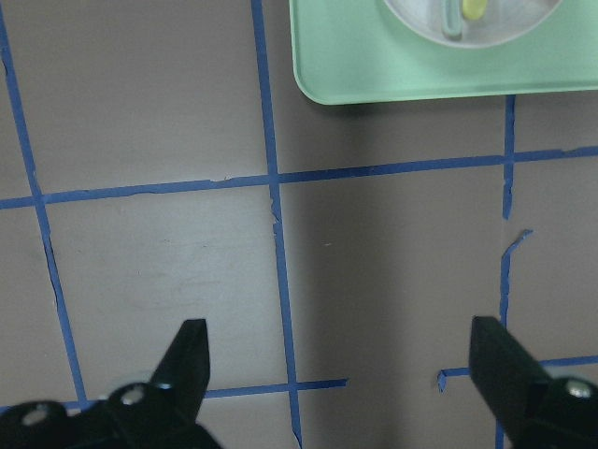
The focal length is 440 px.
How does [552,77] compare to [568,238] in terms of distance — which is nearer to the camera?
[552,77]

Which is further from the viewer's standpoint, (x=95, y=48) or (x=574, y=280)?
(x=574, y=280)

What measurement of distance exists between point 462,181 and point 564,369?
257 millimetres

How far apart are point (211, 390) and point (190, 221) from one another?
0.647ft

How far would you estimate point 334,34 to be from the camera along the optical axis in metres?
0.412

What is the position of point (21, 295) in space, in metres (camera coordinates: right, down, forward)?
(-0.304, 0.077, 0.463)

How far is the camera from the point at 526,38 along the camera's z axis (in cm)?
41.6

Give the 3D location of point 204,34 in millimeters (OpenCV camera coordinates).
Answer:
(-96, -178, 411)

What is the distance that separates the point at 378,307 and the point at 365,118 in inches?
7.93

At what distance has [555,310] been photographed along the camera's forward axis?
483mm

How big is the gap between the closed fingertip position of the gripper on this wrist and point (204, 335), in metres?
0.049

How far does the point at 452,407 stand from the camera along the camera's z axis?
19.97 inches

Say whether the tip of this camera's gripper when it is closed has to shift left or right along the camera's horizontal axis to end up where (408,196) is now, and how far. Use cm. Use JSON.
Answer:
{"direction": "right", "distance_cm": 9.4}

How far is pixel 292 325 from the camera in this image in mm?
479

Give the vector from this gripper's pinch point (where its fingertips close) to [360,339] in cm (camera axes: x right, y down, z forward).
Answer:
(4.8, 9.0, 32.6)

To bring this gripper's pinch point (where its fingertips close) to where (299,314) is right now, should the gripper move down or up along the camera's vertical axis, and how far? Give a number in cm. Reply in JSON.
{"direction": "down", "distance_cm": 6.1}

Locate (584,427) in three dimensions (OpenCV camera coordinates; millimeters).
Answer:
(55, 40, 86)

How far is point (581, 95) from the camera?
431 millimetres

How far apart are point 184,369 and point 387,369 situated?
0.416 meters

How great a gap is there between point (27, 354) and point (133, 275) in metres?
0.154

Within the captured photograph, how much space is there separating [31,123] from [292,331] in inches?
13.32

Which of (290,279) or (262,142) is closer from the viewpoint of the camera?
(262,142)

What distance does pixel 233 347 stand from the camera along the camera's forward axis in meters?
0.483

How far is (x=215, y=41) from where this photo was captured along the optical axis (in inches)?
16.23

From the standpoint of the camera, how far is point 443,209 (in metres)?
0.454
